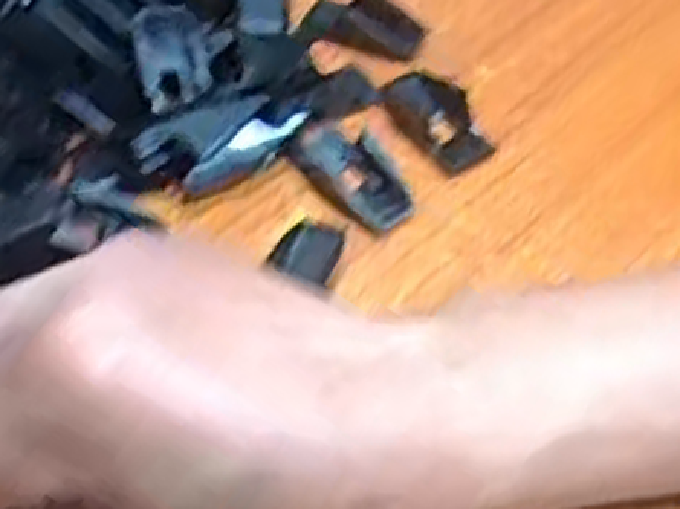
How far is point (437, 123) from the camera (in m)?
0.370
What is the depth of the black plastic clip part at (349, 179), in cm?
35.5
